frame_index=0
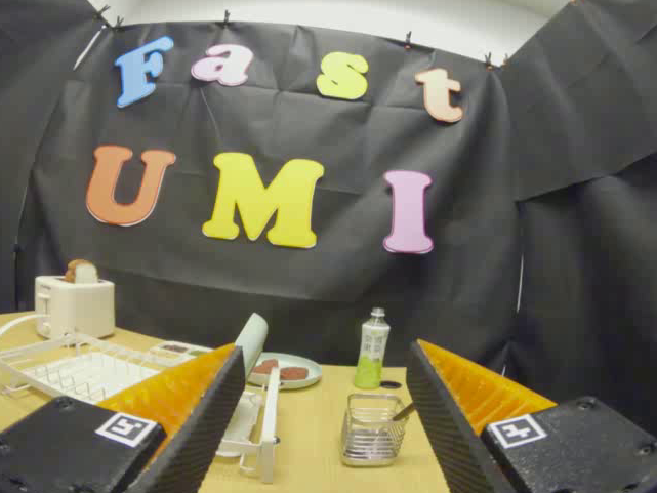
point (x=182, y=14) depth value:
40.7 inches
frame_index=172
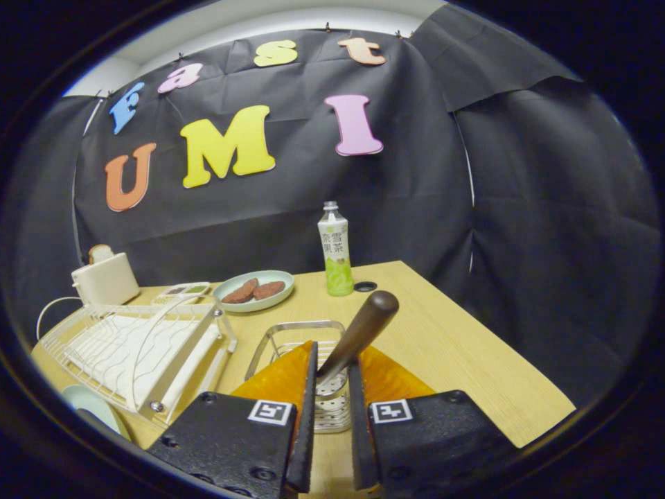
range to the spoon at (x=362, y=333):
3.3 inches
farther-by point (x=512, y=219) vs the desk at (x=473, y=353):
12.2 inches
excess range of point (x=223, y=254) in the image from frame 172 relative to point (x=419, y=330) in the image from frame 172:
16.6 inches
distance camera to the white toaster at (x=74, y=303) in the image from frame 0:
21.5 inches
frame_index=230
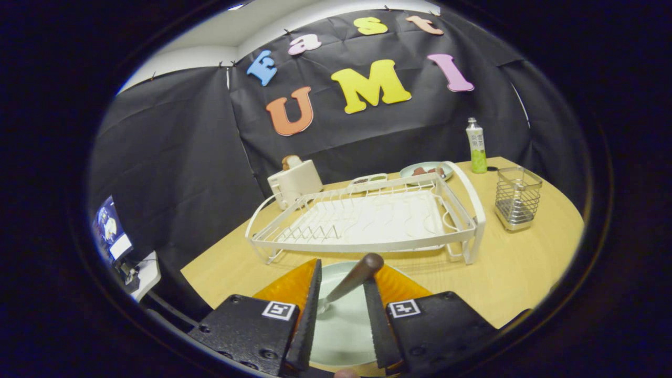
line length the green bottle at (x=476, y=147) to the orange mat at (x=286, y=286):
24.1 inches
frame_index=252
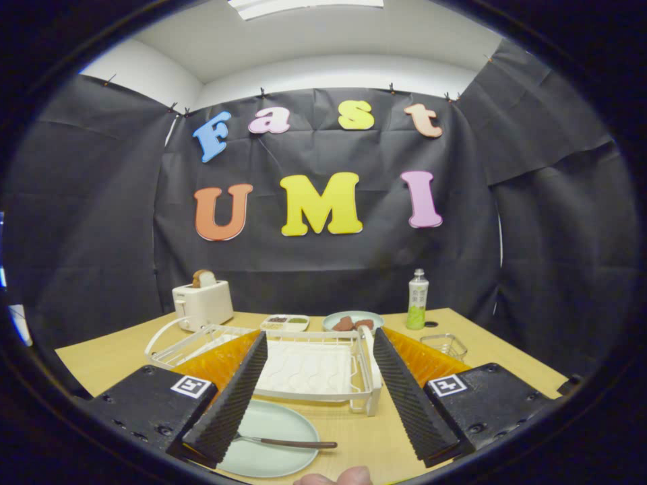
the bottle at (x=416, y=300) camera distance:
22.6 inches
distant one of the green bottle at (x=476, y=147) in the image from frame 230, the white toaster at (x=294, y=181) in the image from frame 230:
the white toaster
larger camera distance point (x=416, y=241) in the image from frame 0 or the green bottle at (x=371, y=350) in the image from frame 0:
point (x=416, y=241) in the image from frame 0
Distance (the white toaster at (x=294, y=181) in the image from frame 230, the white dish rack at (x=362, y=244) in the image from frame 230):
17.3 inches
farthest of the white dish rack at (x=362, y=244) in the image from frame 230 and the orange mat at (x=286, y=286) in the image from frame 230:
the white dish rack
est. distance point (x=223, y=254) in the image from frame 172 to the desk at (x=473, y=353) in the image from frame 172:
29.6 inches
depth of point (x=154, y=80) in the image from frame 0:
37.2 inches
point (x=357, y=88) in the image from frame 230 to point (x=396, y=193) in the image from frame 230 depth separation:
8.2 inches
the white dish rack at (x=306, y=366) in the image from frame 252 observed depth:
15.7 inches
